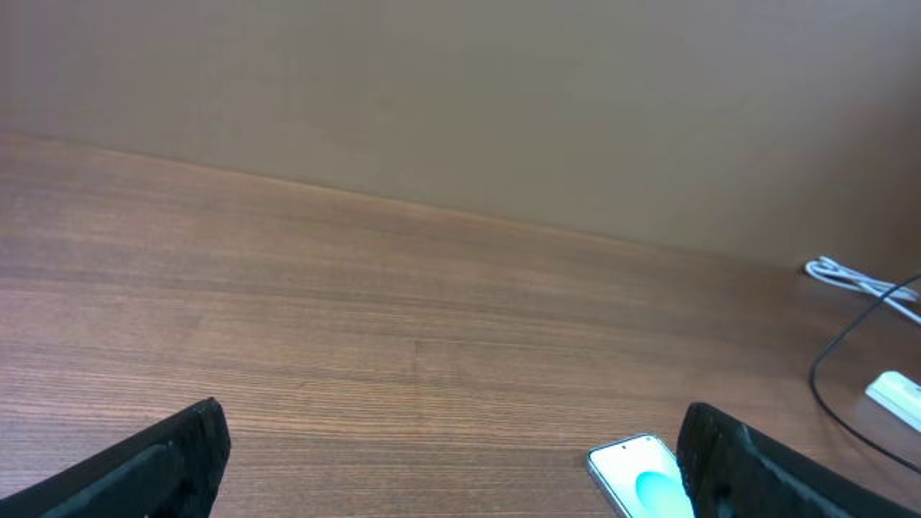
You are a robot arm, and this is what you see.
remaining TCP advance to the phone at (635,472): 15.2 centimetres
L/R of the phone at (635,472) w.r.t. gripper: right
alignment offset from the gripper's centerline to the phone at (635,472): 12.1 centimetres to the right, 20.0 centimetres down
